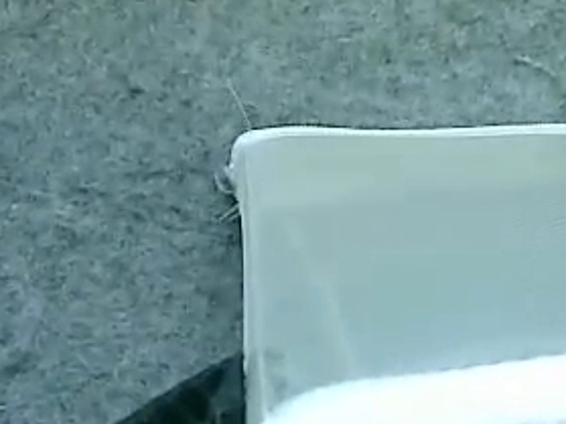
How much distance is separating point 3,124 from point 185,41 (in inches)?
2.57

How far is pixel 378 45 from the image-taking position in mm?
298

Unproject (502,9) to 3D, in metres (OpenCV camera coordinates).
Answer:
(0.070, -0.065, 0.298)

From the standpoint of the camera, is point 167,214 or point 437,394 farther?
point 167,214

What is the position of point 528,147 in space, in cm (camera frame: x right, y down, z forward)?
(7.5, -2.0, 28.2)

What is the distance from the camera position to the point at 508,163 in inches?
10.61

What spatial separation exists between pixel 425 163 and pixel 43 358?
135 millimetres

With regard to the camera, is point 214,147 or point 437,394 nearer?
point 437,394

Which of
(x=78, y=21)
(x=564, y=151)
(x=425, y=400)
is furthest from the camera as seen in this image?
(x=78, y=21)

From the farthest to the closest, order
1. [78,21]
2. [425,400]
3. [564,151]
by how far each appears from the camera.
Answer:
1. [78,21]
2. [564,151]
3. [425,400]

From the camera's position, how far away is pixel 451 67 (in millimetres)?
296

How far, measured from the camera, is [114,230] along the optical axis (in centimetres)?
29.5

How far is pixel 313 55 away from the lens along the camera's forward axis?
0.298 meters

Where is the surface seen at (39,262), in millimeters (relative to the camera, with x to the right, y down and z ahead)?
(-79, 16, 295)

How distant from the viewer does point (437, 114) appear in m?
0.295

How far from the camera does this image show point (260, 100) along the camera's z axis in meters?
0.297

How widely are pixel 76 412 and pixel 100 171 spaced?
0.256 feet

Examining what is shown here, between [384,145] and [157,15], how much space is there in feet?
0.281

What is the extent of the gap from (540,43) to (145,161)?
132 mm

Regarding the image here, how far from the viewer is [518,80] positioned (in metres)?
0.295

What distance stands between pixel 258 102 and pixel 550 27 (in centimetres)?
9.6

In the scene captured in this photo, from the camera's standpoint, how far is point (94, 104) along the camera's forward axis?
299 millimetres

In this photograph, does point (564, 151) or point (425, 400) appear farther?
point (564, 151)
